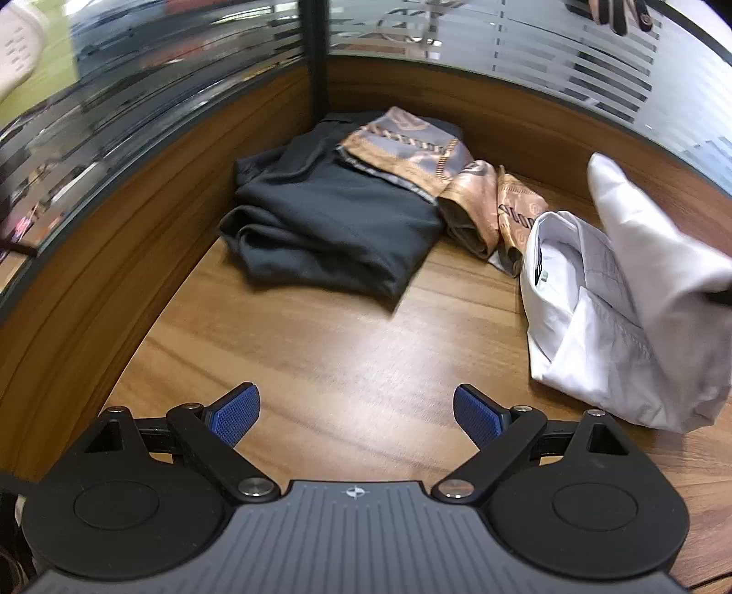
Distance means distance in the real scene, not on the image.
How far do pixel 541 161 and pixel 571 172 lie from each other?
0.051 m

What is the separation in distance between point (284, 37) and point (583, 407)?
53.3cm

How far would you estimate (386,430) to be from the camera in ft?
0.841

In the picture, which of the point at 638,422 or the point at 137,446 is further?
the point at 638,422

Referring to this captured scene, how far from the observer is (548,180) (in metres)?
0.443

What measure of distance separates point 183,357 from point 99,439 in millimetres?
240

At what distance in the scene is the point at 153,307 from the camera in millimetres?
297

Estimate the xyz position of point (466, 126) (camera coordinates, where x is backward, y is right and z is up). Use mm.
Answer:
(-429, 147, 260)

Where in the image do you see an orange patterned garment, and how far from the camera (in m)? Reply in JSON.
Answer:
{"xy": [476, 201], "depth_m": 0.325}

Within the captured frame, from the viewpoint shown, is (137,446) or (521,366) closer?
(137,446)

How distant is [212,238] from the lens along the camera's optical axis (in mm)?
354

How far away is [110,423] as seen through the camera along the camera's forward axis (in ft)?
0.249

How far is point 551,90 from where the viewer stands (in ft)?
1.140

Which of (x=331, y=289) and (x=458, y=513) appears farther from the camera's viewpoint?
(x=331, y=289)

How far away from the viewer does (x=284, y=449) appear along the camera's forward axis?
0.808 feet

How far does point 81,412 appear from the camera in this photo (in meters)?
0.222

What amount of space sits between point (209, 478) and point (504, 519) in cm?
6.2

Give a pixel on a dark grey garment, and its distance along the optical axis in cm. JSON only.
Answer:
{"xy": [334, 228], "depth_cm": 30.9}

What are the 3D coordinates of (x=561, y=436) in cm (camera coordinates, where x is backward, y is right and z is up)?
(-8.5, 5.9, -3.8)
